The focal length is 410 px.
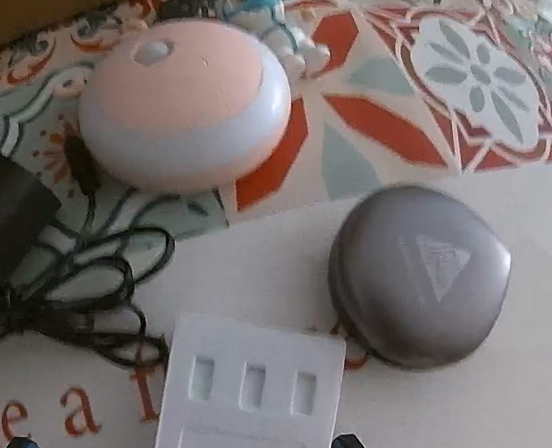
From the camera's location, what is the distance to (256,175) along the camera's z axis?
0.469 ft

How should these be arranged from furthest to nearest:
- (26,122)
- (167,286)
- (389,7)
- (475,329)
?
(389,7) → (26,122) → (167,286) → (475,329)

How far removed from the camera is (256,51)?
5.05 inches

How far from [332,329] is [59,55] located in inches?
6.66

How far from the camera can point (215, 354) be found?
10.5 centimetres

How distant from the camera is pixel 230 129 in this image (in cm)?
11.7

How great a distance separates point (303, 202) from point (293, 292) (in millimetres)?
31

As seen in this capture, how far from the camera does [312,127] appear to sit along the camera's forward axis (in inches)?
5.99

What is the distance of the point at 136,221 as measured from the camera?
134mm

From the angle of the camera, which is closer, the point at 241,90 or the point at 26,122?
the point at 241,90

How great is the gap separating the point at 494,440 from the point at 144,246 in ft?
0.460

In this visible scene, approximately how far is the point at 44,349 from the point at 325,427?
0.310ft

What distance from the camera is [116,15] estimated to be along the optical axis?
0.577 ft

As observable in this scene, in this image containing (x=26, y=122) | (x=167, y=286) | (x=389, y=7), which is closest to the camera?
(x=167, y=286)

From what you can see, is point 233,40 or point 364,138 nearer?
point 233,40

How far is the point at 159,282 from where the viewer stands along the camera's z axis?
5.00 inches

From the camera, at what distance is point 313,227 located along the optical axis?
137mm

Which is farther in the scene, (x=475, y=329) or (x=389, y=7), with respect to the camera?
(x=389, y=7)

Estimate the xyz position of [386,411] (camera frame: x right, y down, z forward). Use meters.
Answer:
(0.037, 0.056, 0.117)

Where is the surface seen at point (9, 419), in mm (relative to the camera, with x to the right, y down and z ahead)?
(-90, 64, 105)

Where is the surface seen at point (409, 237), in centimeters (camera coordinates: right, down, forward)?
(3.7, 0.2, 10.9)

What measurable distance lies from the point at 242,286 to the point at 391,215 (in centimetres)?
5.1

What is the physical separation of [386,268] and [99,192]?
100 mm
